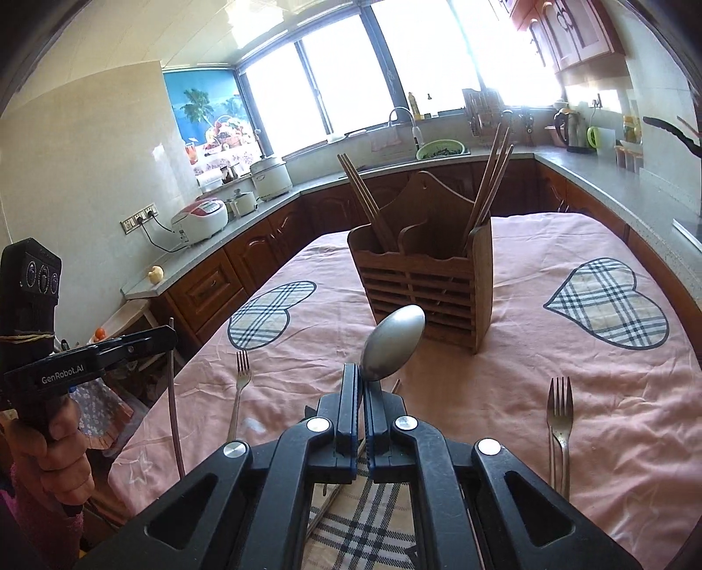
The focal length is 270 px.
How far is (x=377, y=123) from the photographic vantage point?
183.8cm

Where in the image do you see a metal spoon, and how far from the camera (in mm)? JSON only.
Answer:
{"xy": [392, 344], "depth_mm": 106}

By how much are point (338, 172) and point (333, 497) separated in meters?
2.172

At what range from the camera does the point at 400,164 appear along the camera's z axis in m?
1.396

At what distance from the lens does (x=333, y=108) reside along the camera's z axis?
1880 mm

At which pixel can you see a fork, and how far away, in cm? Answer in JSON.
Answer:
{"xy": [559, 420], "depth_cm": 17.4}

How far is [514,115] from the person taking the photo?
1.168 m

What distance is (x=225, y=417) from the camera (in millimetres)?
303

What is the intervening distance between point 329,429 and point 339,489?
175 mm

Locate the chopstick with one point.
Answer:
(175,420)

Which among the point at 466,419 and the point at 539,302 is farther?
the point at 539,302

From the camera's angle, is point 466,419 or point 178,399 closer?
point 466,419

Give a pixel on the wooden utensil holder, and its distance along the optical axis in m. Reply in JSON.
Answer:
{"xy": [429, 284], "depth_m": 0.267}

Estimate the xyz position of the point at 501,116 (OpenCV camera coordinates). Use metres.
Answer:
(0.906, -1.155, 1.215)

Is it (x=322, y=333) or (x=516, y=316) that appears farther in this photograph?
(x=322, y=333)

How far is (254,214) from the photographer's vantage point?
57.14 inches

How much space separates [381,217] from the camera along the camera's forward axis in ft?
1.082

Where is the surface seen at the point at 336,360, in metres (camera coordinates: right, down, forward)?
(-0.025, 0.076, 0.342)

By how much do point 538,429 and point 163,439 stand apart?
18.40 inches

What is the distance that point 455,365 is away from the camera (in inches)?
10.85

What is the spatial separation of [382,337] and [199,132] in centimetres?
234.8
